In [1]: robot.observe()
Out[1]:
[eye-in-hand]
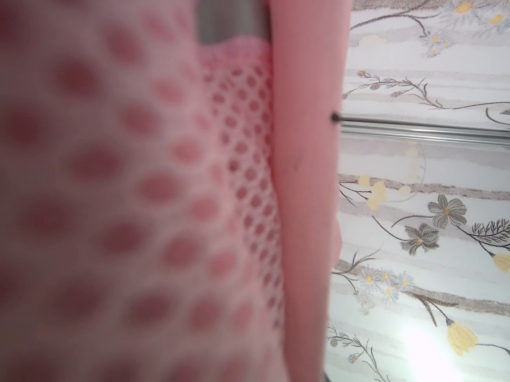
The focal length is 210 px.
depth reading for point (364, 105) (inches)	23.5
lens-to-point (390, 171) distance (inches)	25.5
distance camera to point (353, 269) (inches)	25.8
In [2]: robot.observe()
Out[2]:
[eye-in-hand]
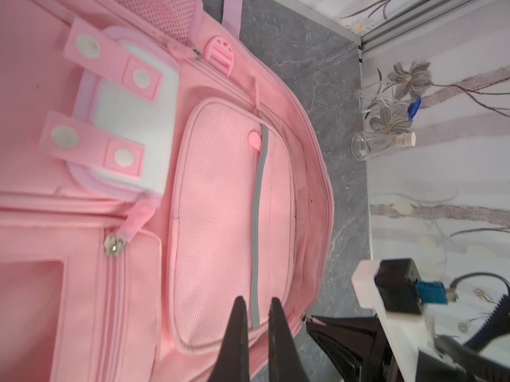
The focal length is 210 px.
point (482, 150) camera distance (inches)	16.3
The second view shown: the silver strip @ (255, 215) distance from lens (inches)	9.4
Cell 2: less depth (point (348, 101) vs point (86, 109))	point (86, 109)
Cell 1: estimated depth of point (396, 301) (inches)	24.1
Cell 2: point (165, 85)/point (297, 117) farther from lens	point (297, 117)
